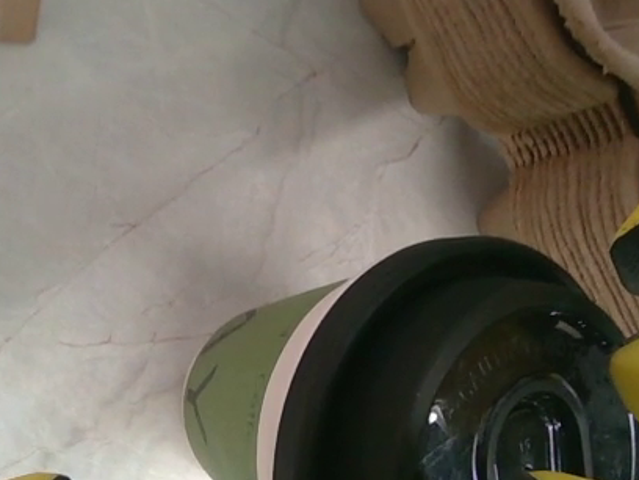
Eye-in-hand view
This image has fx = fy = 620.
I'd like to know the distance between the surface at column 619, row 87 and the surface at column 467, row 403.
136 mm
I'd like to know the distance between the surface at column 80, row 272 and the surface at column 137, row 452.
62 mm
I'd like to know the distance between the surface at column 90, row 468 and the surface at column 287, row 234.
107 mm
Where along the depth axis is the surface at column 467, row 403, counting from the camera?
103 mm
